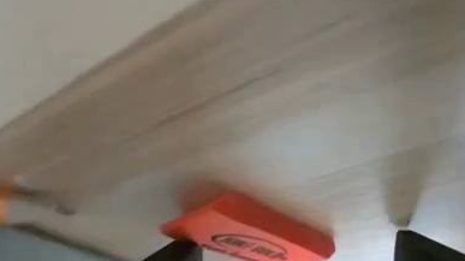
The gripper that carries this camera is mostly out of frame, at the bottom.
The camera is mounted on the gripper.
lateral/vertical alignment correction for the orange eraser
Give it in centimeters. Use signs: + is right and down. [-1.7, -1.7]
